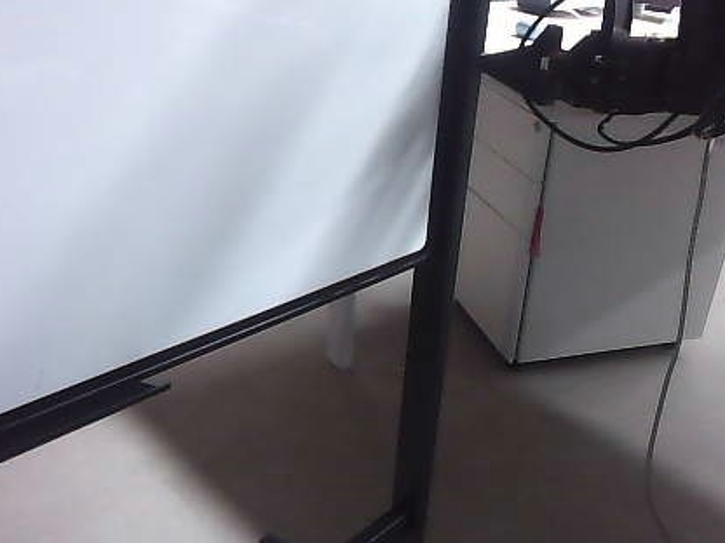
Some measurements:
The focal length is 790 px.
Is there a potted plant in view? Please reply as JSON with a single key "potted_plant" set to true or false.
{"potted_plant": false}

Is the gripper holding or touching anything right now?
No gripper can be seen in the photo, and nothing appears to be held.

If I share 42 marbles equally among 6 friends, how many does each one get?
Each friend gets 7 marbles.

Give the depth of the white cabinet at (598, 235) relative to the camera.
1.69 meters

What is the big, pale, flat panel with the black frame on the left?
It looks like a whiteboard on a black stand.

